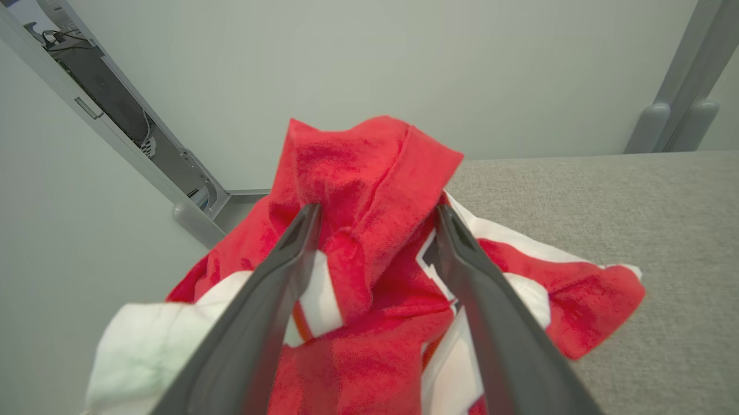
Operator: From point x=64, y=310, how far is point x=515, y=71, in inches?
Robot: approx 28.3 inches
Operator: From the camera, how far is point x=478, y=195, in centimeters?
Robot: It's roughly 21.7 centimeters from the lens.
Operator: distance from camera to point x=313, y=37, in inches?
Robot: The camera is 17.3 inches from point x=313, y=37.
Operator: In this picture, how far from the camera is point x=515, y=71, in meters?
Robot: The camera is 0.416 meters from point x=515, y=71.
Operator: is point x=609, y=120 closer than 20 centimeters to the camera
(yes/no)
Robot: No.
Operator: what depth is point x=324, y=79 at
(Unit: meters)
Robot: Close to 0.488 meters.
